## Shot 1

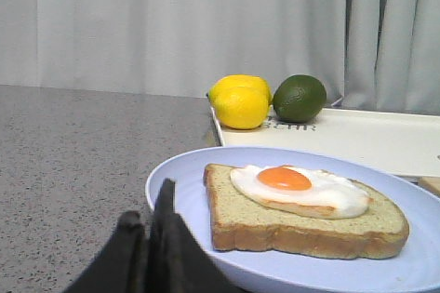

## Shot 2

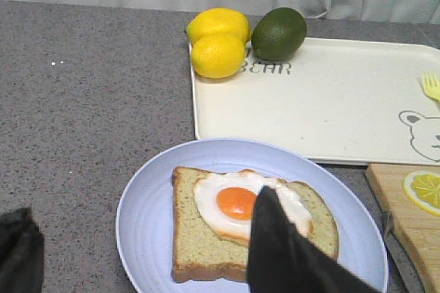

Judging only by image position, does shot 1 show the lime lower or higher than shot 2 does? Lower.
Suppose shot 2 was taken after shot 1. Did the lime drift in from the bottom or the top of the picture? The bottom.
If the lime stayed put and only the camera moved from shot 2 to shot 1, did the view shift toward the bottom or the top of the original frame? The top.
